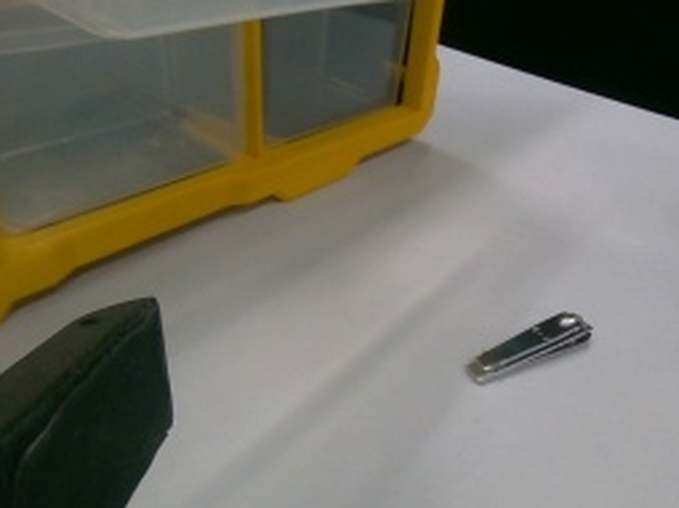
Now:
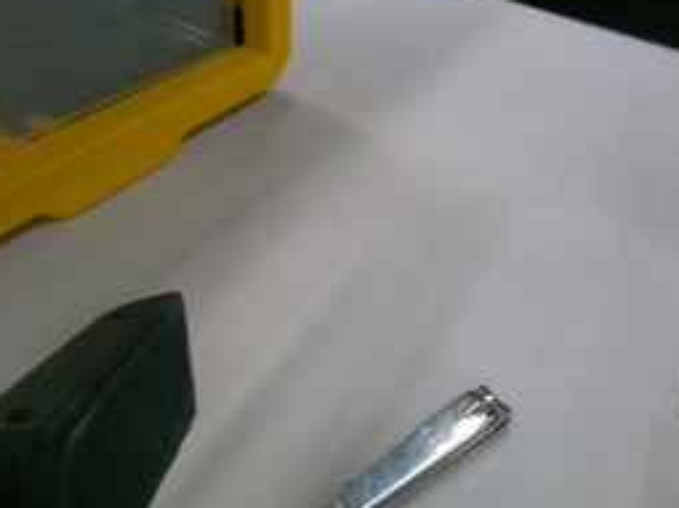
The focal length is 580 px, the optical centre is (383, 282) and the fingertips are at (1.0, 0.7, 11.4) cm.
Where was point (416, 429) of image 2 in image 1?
[530, 327]
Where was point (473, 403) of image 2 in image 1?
[568, 319]
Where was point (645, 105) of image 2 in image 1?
out of view
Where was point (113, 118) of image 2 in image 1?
[319, 141]
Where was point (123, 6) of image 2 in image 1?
[318, 76]
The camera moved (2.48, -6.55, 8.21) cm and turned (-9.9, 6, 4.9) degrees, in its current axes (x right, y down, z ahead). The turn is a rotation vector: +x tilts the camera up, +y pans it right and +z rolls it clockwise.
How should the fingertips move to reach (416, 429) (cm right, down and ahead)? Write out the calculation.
In image 1: (530, 327)
Lens distortion: small
Without the rotation = (530, 327) rotated by (9.9, -6, -4.9) degrees = (466, 217)
Parallax in y = 217 − 429 = -212 px
Pixels from centre = 217 − 282 = -65 px
Depth = (focal length × move down − pixels from centre × move ahead) ÷ parallax = (580 × (-6.55) − (-65) × 8.21) ÷ (-212) = (-3799 − (-533.65)) ÷ (-212) = -3265.35 ÷ (-212) = 15.4 cm
Right of the camera = (x − centre x) × depth ÷ focal length = (416 − 383) × 15.4 ÷ 580 = 0.9 cm
Down from the camera = (y − centre y) × depth ÷ focal length = (429 − 282) × 15.4 ÷ 580 = 3.9 cm
From the fingertips = (right, down, depth) − fingertips = (0.9, 3.9, 15.4) − (1.0, 0.7, 11.4) = (-0.1, 3.2, 4.0) cm
Is that point where the fingertips would close? no
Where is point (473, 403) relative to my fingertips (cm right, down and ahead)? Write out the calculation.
In image 1: (568, 319)
Lens distortion: small
Without the rotation = (568, 319) rotated by (9.9, -6, -4.9) degrees = (502, 206)
Parallax in y = 206 − 403 = -197 px
Pixels from centre = 206 − 282 = -76 px
Depth = (focal length × move down − pixels from centre × move ahead) ÷ parallax = (580 × (-6.55) − (-76) × 8.21) ÷ (-197) = (-3799 − (-623.96)) ÷ (-197) = -3175.04 ÷ (-197) = 16.1 cm
Right of the camera = (x − centre x) × depth ÷ focal length = (473 − 383) × 16.1 ÷ 580 = 2.5 cm
Down from the camera = (y − centre y) × depth ÷ focal length = (403 − 282) × 16.1 ÷ 580 = 3.4 cm
From the fingertips = (right, down, depth) − fingertips = (2.5, 3.4, 16.1) − (1.0, 0.7, 11.4) = (1.5, 2.7, 4.7) cm
Is that point where the fingertips would close? no
